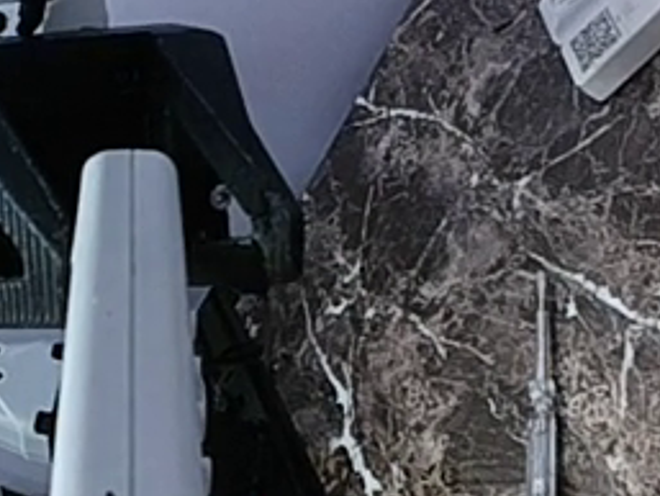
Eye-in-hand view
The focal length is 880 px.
the point at <245, 481> camera depth: 0.56 m.
camera range to the point at <360, 194>: 0.61 m.
estimated depth of the point at <104, 98>: 0.21 m.
depth to the point at <227, 88>: 0.20 m.
d(the point at <327, 433>, the point at <104, 98>): 0.36 m.
3D distance between the point at <245, 481> and the point at <653, 16>: 0.37 m.
